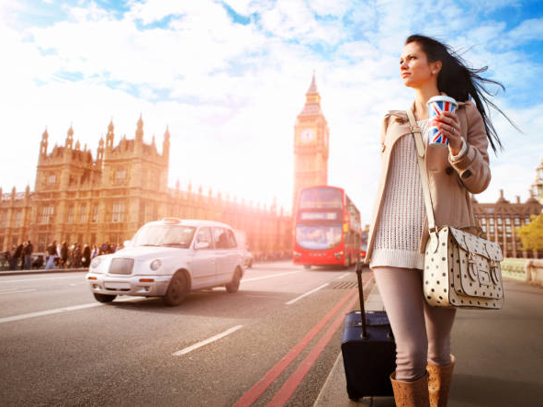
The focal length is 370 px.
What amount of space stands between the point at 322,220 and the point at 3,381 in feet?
55.7

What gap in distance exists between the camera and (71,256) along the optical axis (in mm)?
23078

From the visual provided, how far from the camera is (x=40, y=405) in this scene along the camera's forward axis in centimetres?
249

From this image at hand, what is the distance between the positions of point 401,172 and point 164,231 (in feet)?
22.4

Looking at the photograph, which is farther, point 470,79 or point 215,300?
point 215,300

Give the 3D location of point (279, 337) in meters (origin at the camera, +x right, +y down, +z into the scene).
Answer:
(0.10, 1.65, 4.58)

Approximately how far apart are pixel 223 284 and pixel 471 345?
5.63 m

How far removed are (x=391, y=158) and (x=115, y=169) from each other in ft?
156

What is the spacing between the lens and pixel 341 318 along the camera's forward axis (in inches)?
231

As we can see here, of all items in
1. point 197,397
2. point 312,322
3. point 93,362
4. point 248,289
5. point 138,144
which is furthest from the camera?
point 138,144

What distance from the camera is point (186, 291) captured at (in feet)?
23.6

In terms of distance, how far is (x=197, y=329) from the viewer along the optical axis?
496cm

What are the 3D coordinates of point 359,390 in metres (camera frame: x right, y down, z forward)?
(0.57, 1.20, 2.40)

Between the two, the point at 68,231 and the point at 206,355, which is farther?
the point at 68,231

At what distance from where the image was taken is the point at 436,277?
1.52 meters

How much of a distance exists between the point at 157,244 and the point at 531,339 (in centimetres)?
632

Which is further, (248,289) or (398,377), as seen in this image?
(248,289)

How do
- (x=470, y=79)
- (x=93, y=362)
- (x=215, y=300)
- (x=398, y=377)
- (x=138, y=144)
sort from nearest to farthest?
(x=398, y=377) → (x=470, y=79) → (x=93, y=362) → (x=215, y=300) → (x=138, y=144)

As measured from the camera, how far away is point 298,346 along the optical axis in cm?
417

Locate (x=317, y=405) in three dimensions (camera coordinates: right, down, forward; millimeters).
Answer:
(299, 1317, 2430)

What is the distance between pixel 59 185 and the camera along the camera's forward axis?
48.0 metres

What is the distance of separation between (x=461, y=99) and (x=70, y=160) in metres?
54.1

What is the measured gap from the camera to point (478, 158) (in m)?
1.62
